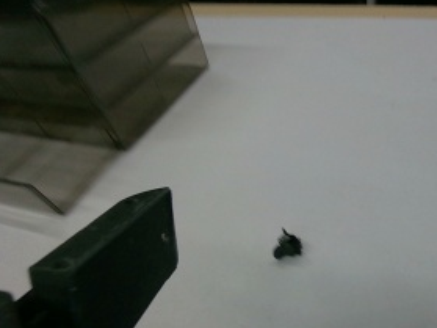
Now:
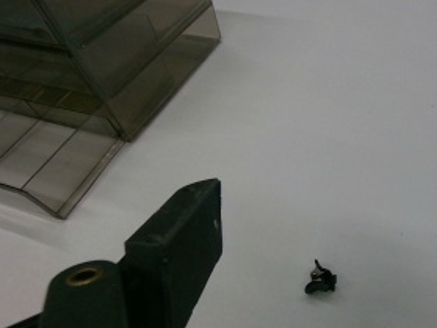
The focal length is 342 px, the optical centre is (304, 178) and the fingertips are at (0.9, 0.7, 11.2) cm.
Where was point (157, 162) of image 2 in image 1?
[149, 166]
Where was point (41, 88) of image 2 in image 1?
[49, 108]
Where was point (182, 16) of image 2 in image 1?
[173, 46]
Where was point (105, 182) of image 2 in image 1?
[103, 184]
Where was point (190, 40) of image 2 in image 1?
[180, 66]
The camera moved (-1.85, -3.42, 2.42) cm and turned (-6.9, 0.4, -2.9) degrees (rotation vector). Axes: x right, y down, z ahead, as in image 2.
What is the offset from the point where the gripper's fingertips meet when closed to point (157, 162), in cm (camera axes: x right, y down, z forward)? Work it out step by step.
In image 1: (149, 166)
Lens distortion: small
Without the rotation = (149, 166) rotated by (6.9, -0.4, 2.9) degrees = (146, 116)
Disparity in y = 116 − 162 = -46 px
Pixels from centre = 116 − 178 = -62 px
Depth = (focal length × move down − pixels from centre × move ahead) / disparity = (342 × (-3.42) − (-62) × 2.42) / (-46) = (-1169.64 − (-150.04)) / (-46) = -1019.6 / (-46) = 22.2 cm
Right of the camera = (x − centre x) × depth / focal length = (157 − 304) × 22.2 / 342 = -9.5 cm
Down from the camera = (y − centre y) × depth / focal length = (162 − 178) × 22.2 / 342 = -1.0 cm
Offset = (right, down, depth) − fingertips = (-9.5, -1.0, 22.2) − (0.9, 0.7, 11.2) = (-10.4, -1.7, 11.0) cm
Between the fingers? no
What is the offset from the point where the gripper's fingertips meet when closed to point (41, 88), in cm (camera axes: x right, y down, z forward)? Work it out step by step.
In image 1: (49, 108)
Lens distortion: small
Without the rotation = (49, 108) rotated by (6.9, -0.4, 2.9) degrees = (41, 50)
Disparity in y = 50 − 88 = -38 px
Pixels from centre = 50 − 178 = -128 px
Depth = (focal length × move down − pixels from centre × move ahead) / disparity = (342 × (-3.42) − (-128) × 2.42) / (-38) = (-1169.64 − (-309.76)) / (-38) = -859.88 / (-38) = 22.6 cm
Right of the camera ≈ -17.6 cm
Down from the camera ≈ -6.0 cm
Offset = (right, down, depth) − fingertips = (-17.6, -6.0, 22.6) − (0.9, 0.7, 11.2) = (-18.5, -6.7, 11.4) cm
Between the fingers? no
